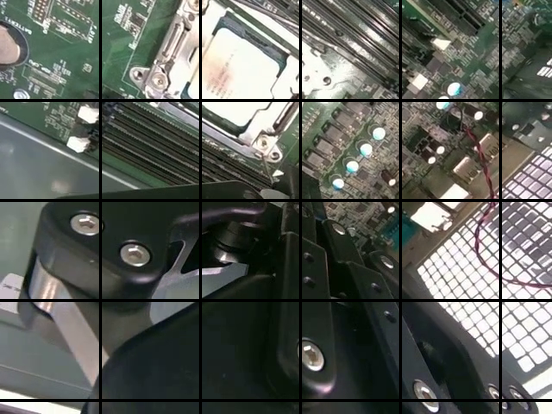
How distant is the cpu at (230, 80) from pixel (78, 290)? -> roughly 155 mm
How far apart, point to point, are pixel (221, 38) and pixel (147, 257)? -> roughly 151 mm
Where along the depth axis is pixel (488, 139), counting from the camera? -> roughly 213 mm
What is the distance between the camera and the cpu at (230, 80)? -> roughly 194 mm
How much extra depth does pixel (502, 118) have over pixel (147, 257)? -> roughly 139 mm
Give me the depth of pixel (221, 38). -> roughly 183 mm
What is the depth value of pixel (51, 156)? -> roughly 210 mm
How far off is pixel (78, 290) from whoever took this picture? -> roughly 68 mm
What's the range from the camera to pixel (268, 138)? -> roughly 215 mm
